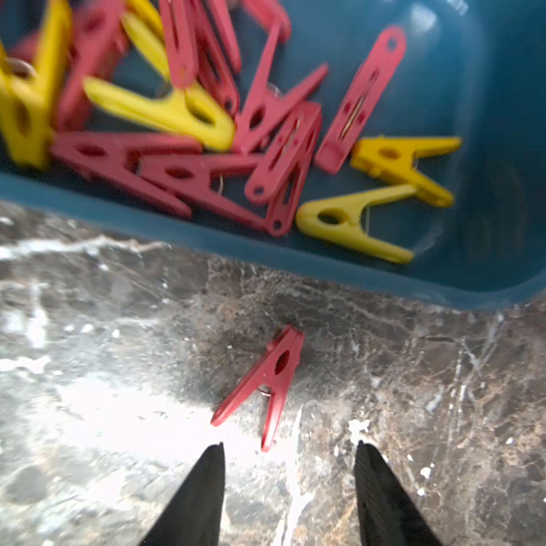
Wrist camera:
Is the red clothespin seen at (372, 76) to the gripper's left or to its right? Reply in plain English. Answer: Aligning the TCP with the red clothespin seen at (372, 76) requires a shift to the right.
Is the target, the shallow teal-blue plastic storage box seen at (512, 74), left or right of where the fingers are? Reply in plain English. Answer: In this image, the shallow teal-blue plastic storage box seen at (512, 74) sits on the gripper's right.
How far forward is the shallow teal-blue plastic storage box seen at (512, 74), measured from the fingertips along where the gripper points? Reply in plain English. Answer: For the fingertips to be even with the shallow teal-blue plastic storage box seen at (512, 74), the arm must advance 0.114 m.
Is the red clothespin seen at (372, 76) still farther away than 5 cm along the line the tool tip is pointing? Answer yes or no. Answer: Yes.
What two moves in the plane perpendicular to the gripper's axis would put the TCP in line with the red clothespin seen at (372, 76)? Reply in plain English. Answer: Aligning the claw with the red clothespin seen at (372, 76) in the tool frame takes 0.035 m right and 0.102 m up.
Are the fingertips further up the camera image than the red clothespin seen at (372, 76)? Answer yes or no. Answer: No.
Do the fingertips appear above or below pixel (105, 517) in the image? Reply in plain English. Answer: The fingertips appear above pixel (105, 517) in the image.
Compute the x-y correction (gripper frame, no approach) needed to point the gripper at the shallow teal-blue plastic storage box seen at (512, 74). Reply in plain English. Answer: The alignment correction needed for the shallow teal-blue plastic storage box seen at (512, 74) in the gripper's frame is 0.108 m right and 0.105 m up.
